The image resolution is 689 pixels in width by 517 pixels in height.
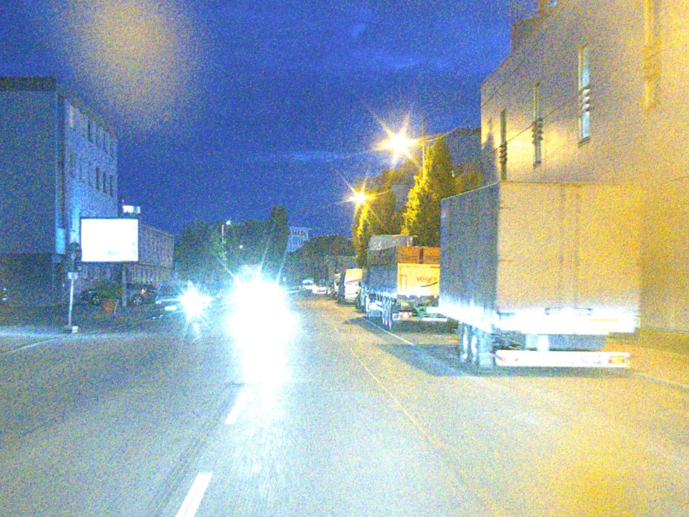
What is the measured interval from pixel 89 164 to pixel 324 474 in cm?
6496

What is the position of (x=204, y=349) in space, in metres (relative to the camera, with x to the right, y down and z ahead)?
(-3.43, 2.10, 24.22)

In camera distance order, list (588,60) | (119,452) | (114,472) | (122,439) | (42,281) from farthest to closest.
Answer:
(42,281) > (588,60) > (122,439) > (119,452) > (114,472)

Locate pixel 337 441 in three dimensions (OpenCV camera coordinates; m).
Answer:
(-0.07, 1.69, 9.61)

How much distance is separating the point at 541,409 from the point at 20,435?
614cm

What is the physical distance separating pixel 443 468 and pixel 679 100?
20.1 meters

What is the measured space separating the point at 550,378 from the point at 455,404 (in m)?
4.43

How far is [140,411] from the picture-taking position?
1199cm

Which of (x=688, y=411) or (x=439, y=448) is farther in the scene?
(x=688, y=411)

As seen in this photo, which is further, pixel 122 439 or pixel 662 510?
pixel 122 439

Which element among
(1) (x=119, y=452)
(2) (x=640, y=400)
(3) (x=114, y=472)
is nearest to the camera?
(3) (x=114, y=472)

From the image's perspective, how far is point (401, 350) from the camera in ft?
78.2

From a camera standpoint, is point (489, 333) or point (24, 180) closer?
point (489, 333)

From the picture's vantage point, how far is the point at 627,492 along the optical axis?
7419 mm

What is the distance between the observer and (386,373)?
56.7 ft

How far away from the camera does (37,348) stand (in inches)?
1041

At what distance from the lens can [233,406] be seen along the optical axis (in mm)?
12353

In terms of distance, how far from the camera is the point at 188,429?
411 inches

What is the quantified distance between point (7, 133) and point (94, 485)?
56075mm

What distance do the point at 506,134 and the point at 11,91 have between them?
30.7 metres

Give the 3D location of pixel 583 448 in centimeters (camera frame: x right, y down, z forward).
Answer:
(227, 173, 942)

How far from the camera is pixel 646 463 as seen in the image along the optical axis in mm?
8654

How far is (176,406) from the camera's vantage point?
1250 centimetres
